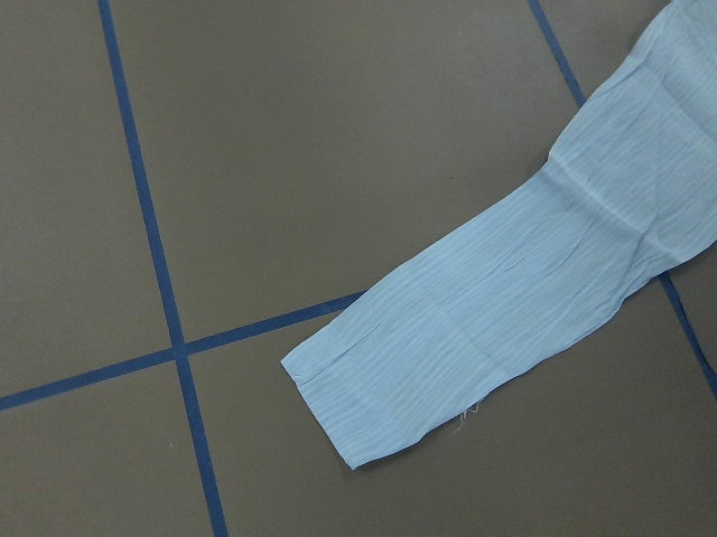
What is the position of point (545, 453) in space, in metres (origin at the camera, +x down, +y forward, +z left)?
(0.130, 0.372, -0.133)

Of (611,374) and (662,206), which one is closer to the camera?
(611,374)

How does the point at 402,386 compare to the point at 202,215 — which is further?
the point at 202,215

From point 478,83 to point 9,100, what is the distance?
1.262ft

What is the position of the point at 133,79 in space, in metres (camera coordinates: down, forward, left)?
(-0.158, 0.427, 0.185)

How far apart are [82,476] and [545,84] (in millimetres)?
466

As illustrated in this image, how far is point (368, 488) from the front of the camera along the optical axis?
1.188 ft

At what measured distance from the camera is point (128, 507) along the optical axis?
0.353m

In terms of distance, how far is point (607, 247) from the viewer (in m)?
0.407

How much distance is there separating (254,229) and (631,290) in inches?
11.54

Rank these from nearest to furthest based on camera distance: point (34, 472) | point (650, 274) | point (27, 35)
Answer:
point (34, 472), point (650, 274), point (27, 35)

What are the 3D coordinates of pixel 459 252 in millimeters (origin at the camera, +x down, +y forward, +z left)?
(-15, 402, -78)

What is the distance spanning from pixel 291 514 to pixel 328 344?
0.118 meters

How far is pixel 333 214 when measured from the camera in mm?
407

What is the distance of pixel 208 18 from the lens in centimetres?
44.4

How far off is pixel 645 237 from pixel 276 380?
30.7cm

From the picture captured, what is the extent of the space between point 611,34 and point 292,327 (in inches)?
14.74

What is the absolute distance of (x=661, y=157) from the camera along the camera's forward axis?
1.402ft

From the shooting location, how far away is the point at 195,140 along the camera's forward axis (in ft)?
1.368

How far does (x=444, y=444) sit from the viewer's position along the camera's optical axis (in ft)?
1.217

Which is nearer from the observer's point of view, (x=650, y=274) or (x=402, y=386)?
(x=402, y=386)

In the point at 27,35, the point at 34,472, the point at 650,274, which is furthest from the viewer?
the point at 27,35

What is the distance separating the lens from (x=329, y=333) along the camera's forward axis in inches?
15.13
